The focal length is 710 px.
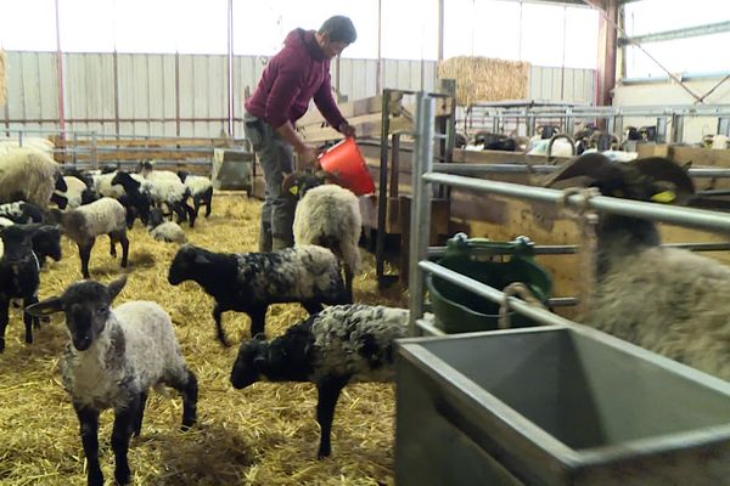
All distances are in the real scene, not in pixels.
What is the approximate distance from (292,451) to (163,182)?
7817 millimetres

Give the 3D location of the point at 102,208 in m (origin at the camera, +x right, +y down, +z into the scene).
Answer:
(-2.62, -0.35, 7.13)

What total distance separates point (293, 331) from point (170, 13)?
18.4 metres

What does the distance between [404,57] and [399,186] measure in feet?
51.0

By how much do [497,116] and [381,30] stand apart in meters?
8.07

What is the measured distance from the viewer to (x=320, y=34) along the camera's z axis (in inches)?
211

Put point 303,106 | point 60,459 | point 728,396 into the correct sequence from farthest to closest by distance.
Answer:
point 303,106, point 60,459, point 728,396

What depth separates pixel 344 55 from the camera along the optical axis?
2106 centimetres

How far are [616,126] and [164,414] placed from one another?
16.9 m

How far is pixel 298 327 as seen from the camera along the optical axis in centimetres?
338

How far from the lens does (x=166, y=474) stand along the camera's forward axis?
3.06 metres

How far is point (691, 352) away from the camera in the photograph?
2043 mm

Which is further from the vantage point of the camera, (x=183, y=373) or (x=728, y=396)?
(x=183, y=373)

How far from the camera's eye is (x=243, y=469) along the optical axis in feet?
10.3

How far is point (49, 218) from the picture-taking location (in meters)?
6.98

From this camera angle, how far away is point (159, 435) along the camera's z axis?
344 centimetres

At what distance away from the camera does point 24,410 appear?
3.75 meters

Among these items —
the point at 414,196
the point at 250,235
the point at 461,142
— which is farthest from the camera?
the point at 461,142

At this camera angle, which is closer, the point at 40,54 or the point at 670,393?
the point at 670,393

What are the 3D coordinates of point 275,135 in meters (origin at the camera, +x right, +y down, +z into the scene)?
(-0.73, -0.88, 5.80)

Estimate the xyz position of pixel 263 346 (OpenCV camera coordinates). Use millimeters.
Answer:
(-471, 482, 3303)

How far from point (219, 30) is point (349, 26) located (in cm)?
1599

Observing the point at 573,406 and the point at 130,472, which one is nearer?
the point at 573,406
